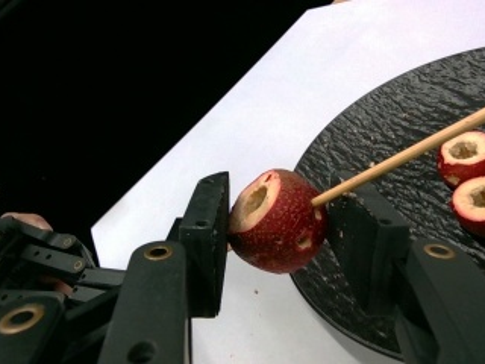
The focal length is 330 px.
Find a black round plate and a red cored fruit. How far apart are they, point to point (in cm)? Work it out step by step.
Black round plate: pixel (390, 114), depth ≈ 24.5 cm
Red cored fruit: pixel (276, 223), depth ≈ 8.9 cm
Gap across the image ≈ 11.3 cm
Depth gap = 24.5 − 8.9 = 15.6 cm
Total distance = √(gap across the image² + depth gap²) = √(11.3² + 15.6²) = 19.3 cm
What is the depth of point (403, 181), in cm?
20.7
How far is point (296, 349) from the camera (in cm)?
18.8
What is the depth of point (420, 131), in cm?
22.2
